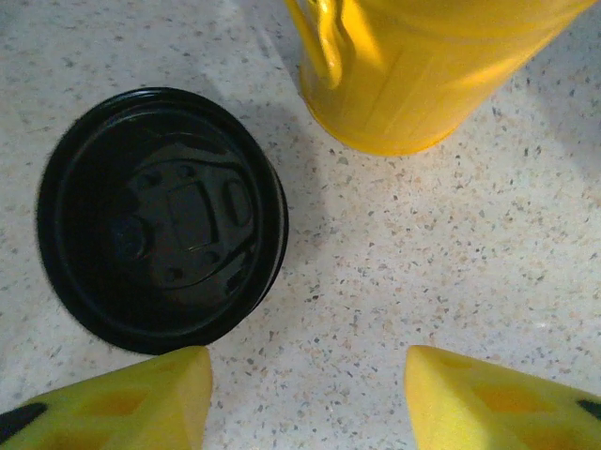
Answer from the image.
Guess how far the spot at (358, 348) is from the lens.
176 millimetres or so.
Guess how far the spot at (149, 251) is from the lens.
147 millimetres or so.
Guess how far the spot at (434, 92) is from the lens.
116 millimetres or so.
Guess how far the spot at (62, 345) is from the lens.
174 millimetres or so.
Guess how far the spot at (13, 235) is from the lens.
179 millimetres or so.
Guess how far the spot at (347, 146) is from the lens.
186 millimetres or so.
